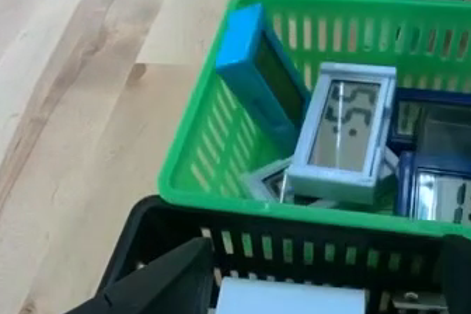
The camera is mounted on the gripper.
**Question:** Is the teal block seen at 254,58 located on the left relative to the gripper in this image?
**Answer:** yep

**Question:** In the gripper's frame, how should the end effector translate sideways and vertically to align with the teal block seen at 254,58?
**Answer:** You'd move 2 centimeters left and 4 centimeters up.

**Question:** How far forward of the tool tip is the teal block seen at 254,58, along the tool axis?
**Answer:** 8 centimeters more.

